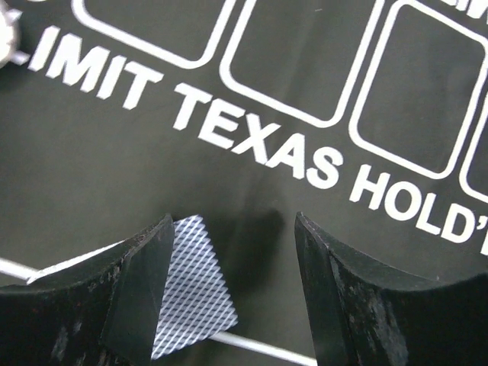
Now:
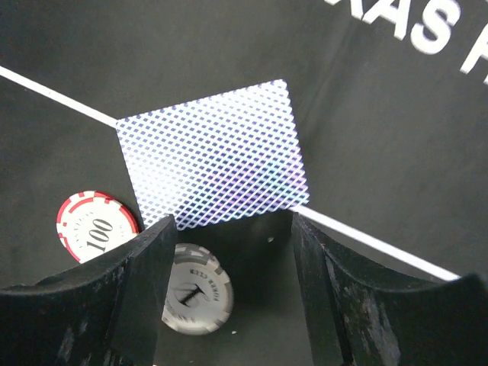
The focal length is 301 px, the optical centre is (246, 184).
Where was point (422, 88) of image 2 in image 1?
[322, 217]
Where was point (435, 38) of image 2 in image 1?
[326, 177]
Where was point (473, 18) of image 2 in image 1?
[352, 161]
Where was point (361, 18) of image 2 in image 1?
[264, 164]
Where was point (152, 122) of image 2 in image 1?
hidden
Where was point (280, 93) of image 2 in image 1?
[201, 232]
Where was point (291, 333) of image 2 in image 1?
out of view
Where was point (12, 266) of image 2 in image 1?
out of view
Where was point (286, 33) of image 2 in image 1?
[202, 180]
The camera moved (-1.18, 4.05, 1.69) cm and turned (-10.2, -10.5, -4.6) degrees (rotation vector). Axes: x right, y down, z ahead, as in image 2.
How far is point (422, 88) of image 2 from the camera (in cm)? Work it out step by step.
Same point in image 1: (322, 217)
Lens distortion: small
Without the rotation = (322, 217) rotated by (10.2, 10.5, 4.6) degrees = (383, 172)
Shift in y = 172 - 88 = 84 px
Pixels from centre = 172 - 184 = -12 px
Depth = (focal length * move down - pixels from centre * move ahead) / shift = (301 * 4.05 - (-12) * 1.69) / 84 = (1219.05 - (-20.28)) / 84 = 1239.33 / 84 = 14.8 cm
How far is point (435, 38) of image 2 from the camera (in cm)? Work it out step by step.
Same point in image 1: (326, 177)
Lens distortion: small
Without the rotation = (326, 177) rotated by (10.2, 10.5, 4.6) degrees = (394, 130)
Shift in y = 130 - 38 = 92 px
Pixels from centre = 130 - 184 = -54 px
Depth = (focal length * move down - pixels from centre * move ahead) / shift = (301 * 4.05 - (-54) * 1.69) / 92 = (1219.05 - (-91.26)) / 92 = 1310.31 / 92 = 14.2 cm
